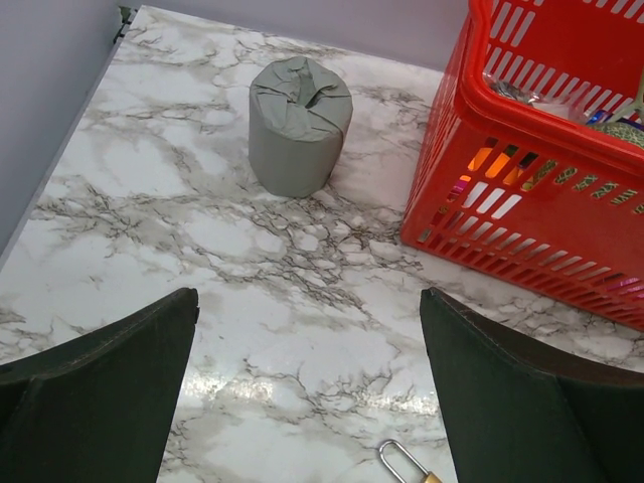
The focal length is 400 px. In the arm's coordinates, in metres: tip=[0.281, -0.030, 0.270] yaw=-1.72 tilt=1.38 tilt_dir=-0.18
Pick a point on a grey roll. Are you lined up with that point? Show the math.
Grey roll: pixel (300, 101)
Where the gripper would land if it went straight down: (266, 394)
Error right in the image ~ 0.007 m
Error up in the image ~ 0.265 m
Image right, in the arm's axes = (cos(yaw), sin(yaw)) = (cos(-1.72), sin(-1.72)) = (-0.149, -0.989)
Image up, in the arm's axes = (-sin(yaw), cos(yaw)) = (0.989, -0.149)
Move = error right * image right + error up * image up = 0.007 * (-0.149, -0.989) + 0.265 * (0.989, -0.149) = (0.261, -0.046) m
New position = tip + move = (0.281, -0.030) + (0.261, -0.046) = (0.542, -0.076) m
Distance to move = sqrt(0.261**2 + (-0.046)**2) = 0.265 m
Lined up (within 0.02 m)? 0.265 >= 0.02, so no
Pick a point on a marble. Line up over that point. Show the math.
Marble: pixel (309, 371)
Where the gripper would land if it went straight down: (266, 394)
Error right in the image ~ 0.039 m
Error up in the image ~ 0.022 m
Image right, in the arm's axes = (cos(yaw), sin(yaw)) = (cos(-1.72), sin(-1.72)) = (-0.149, -0.989)
Image up, in the arm's axes = (-sin(yaw), cos(yaw)) = (0.989, -0.149)
Move = error right * image right + error up * image up = 0.039 * (-0.149, -0.989) + 0.022 * (0.989, -0.149) = (0.016, -0.042) m
New position = tip + move = (0.281, -0.030) + (0.016, -0.042) = (0.297, -0.072) m
Distance to move = sqrt(0.016**2 + (-0.042)**2) = 0.045 m
Already lined up (within 0.02 m)? 0.045 >= 0.02, so no
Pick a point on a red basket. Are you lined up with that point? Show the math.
Red basket: pixel (561, 236)
Where the gripper would land if it went straight down: (266, 394)
Error right in the image ~ 0.249 m
Error up in the image ~ 0.123 m
Image right, in the arm's axes = (cos(yaw), sin(yaw)) = (cos(-1.72), sin(-1.72)) = (-0.149, -0.989)
Image up, in the arm's axes = (-sin(yaw), cos(yaw)) = (0.989, -0.149)
Move = error right * image right + error up * image up = 0.249 * (-0.149, -0.989) + 0.123 * (0.989, -0.149) = (0.085, -0.265) m
New position = tip + move = (0.281, -0.030) + (0.085, -0.265) = (0.366, -0.295) m
Distance to move = sqrt(0.085**2 + (-0.265)**2) = 0.278 m
Lined up (within 0.02 m)? 0.278 >= 0.02, so no
